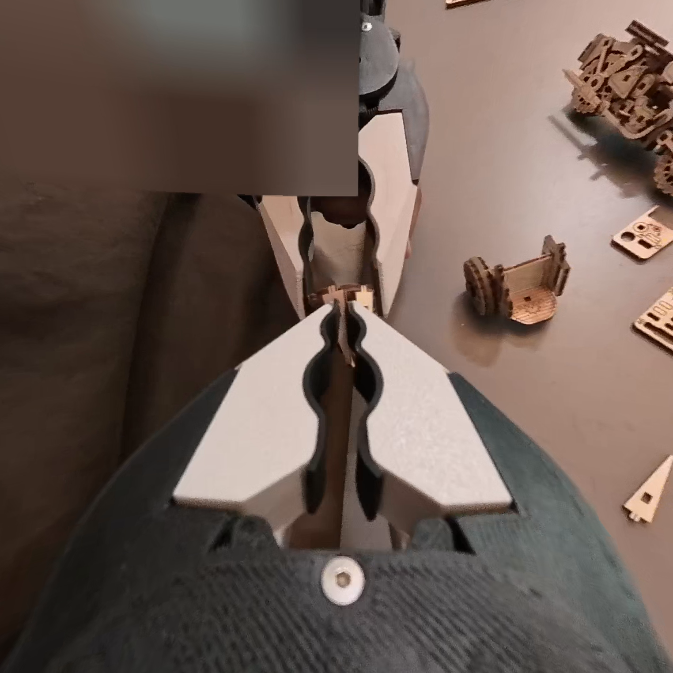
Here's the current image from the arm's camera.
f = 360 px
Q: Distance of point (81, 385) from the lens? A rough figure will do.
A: 17 cm.
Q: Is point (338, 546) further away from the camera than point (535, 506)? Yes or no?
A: Yes.
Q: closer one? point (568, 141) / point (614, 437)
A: Point (614, 437).
